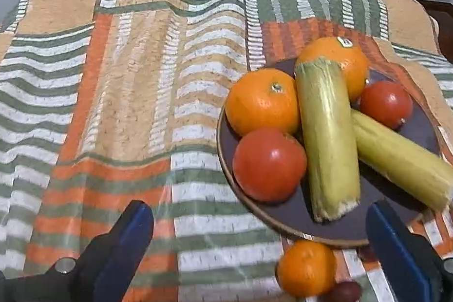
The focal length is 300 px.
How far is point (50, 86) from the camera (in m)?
0.257
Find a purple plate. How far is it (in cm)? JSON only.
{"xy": [290, 216], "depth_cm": 19.4}
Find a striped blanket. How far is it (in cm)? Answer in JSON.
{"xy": [90, 106], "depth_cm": 24.7}
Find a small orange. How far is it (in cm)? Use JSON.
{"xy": [307, 267], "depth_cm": 15.6}
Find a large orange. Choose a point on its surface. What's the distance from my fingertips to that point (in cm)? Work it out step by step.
Where the fingertips would meet: at (260, 200), depth ≈ 13.1 cm
Large orange: at (339, 49), depth ≈ 24.5 cm
Forward = object depth - fingertip depth = 24.5 - 13.1 = 11.4 cm
Right of the fingertips ≈ 6.7 cm
Down from the fingertips ≈ -9.7 cm
Straight-line distance = sqrt(forward^2 + right^2 + down^2) = sqrt(11.4^2 + 6.7^2 + (-9.7)^2) = 16.4 cm
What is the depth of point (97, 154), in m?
0.210
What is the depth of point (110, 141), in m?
0.224
